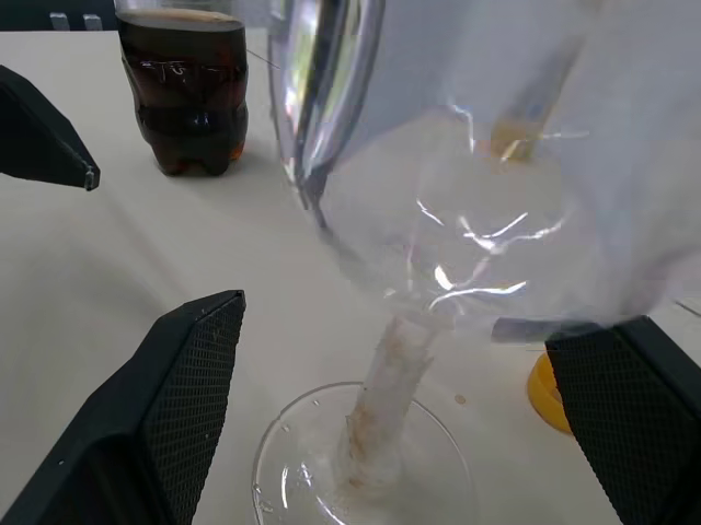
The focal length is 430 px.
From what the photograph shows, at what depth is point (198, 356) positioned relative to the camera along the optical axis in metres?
0.074

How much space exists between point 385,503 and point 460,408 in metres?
0.049

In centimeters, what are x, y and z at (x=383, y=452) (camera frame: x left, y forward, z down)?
(-1.2, 13.6, 5.9)

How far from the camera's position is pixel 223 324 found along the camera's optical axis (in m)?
0.087

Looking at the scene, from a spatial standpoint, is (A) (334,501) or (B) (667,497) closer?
(B) (667,497)

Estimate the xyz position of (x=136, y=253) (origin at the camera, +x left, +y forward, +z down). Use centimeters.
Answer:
(11.4, 23.2, -0.7)

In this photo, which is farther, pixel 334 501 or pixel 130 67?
pixel 130 67

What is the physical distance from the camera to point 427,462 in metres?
0.156

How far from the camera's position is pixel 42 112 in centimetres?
12.5

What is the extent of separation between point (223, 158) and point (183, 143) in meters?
0.029

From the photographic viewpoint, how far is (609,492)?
0.073m

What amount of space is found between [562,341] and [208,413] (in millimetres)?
69

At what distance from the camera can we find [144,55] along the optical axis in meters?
0.246

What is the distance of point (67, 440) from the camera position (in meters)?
0.056

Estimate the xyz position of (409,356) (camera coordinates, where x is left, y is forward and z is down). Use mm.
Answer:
(-15, 103, 22)

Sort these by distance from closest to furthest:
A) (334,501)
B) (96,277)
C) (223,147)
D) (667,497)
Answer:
(667,497)
(334,501)
(96,277)
(223,147)

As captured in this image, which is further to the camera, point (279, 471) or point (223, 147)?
point (223, 147)

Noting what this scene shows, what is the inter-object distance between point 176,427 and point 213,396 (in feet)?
0.051

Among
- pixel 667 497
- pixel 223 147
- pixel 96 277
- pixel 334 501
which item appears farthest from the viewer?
pixel 223 147

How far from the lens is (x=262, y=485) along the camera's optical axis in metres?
0.144

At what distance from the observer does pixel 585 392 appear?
8.0cm

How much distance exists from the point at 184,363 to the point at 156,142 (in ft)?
0.830

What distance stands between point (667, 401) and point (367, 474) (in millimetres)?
102
